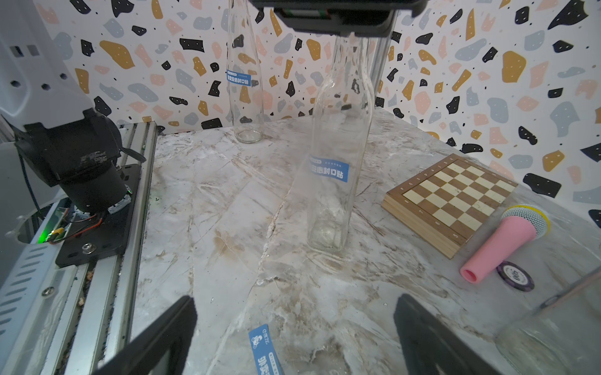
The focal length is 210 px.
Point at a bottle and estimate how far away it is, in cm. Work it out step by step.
Location: (343, 111)
Edges: (311, 136), (365, 147)
Span in pixels = √((365 - 311)² + (147 - 136)²) = 55 px
Real span ≈ 5.1 cm
Distance = focal length · real span / span in pixels = 210 · 5.1 / 55 = 19.5 cm
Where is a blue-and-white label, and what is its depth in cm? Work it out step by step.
Location: (324, 167)
Edges: (310, 162), (348, 173)
Span in pixels = √((348 - 310)² + (173 - 162)²) = 40 px
Real span ≈ 4.0 cm
Distance = focal length · real span / span in pixels = 210 · 4.0 / 40 = 21.0 cm
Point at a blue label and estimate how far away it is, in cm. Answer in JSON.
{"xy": [266, 357], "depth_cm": 20.6}
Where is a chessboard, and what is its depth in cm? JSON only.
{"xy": [447, 199], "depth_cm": 34.6}
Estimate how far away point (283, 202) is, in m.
0.369
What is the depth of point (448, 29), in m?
0.547
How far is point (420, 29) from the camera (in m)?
0.608
